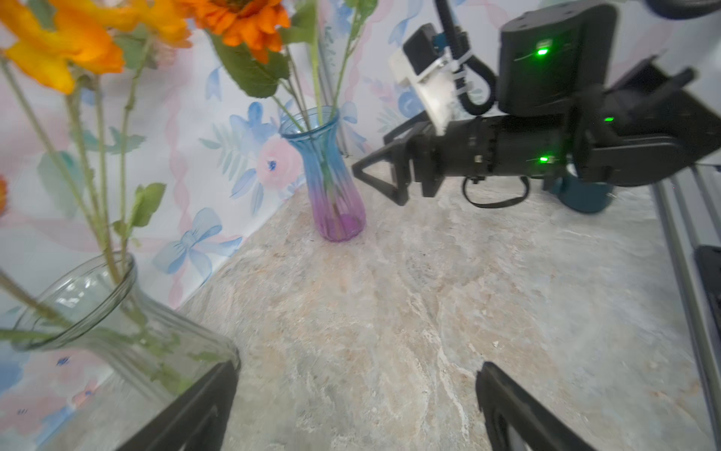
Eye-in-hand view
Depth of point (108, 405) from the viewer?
38.4 cm

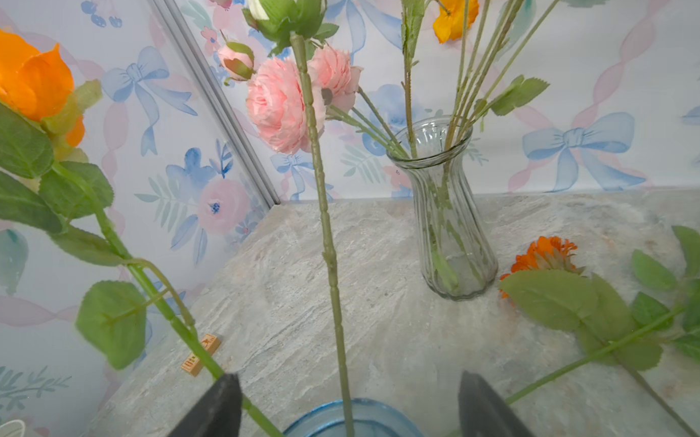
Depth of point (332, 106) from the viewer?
33.1 cm

